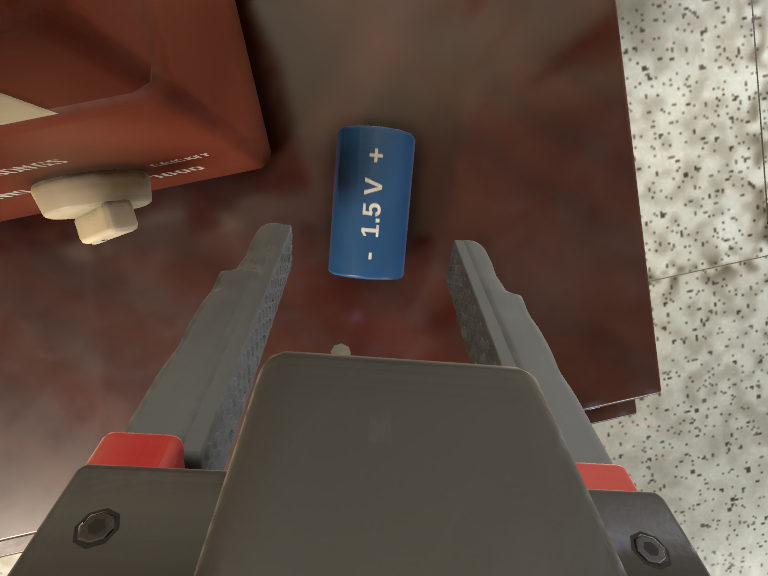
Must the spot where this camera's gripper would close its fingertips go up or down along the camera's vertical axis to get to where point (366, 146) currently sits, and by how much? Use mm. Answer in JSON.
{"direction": "up", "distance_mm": 42}

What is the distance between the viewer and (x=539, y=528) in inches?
1.37

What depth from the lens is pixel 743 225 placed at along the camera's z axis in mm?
870

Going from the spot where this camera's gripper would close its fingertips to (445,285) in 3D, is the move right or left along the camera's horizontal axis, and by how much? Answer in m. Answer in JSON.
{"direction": "right", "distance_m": 0.034}

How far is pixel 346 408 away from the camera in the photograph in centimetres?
4.3

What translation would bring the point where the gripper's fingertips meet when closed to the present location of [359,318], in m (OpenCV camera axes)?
(-0.007, 0.028, 0.052)

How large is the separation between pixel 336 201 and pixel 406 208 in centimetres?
2.9

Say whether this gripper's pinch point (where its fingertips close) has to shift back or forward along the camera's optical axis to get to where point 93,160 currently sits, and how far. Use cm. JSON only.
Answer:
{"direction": "back", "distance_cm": 4.1}

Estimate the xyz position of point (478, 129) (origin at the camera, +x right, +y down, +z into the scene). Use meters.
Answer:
(0.044, -0.073, 0.210)

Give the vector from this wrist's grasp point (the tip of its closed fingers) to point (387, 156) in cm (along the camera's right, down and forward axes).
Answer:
(0.6, -3.9, 1.1)

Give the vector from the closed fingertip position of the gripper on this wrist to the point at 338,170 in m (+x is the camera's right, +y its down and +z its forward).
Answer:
(-0.014, -0.035, 0.018)

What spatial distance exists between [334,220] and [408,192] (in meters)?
0.03

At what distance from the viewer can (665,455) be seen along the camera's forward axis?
36.64 inches

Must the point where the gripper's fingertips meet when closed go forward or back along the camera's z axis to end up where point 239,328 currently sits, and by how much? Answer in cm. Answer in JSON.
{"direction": "back", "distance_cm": 6.2}

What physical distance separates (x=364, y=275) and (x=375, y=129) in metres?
0.06

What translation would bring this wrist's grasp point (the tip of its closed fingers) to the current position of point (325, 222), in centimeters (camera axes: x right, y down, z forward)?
(-2.3, -1.8, 4.4)

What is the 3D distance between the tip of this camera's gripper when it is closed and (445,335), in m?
0.07

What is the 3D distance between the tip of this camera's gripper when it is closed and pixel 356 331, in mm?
63

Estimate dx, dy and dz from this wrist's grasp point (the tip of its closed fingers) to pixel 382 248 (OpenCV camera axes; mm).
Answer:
(4, -3, 16)

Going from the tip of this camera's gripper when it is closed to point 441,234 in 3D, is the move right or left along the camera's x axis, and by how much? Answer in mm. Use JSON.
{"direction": "right", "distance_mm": 32}
